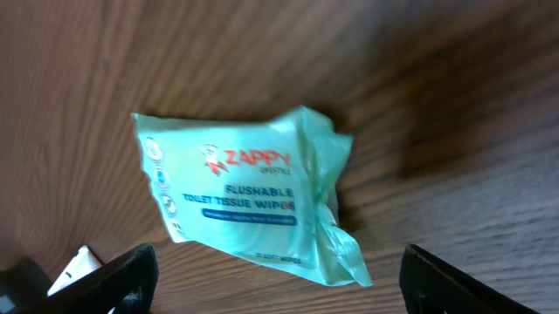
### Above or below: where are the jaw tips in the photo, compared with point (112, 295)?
above

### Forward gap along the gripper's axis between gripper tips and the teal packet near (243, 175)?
about 3.4 cm

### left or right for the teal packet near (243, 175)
left

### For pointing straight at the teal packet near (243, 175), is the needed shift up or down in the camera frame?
up

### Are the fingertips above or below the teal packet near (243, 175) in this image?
below

